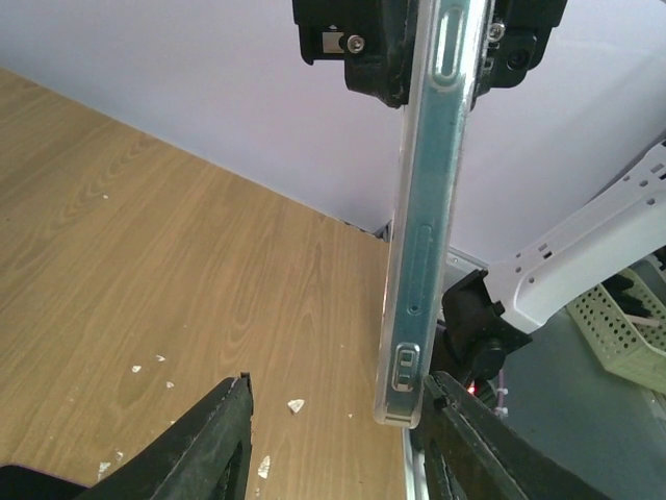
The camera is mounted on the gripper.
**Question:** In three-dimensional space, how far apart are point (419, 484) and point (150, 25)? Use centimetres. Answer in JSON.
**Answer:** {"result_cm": 65}

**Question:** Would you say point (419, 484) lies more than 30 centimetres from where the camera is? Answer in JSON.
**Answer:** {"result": true}

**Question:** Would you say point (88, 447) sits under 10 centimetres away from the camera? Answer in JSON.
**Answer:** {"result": false}

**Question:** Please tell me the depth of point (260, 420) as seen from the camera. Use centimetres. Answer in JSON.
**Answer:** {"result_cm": 37}

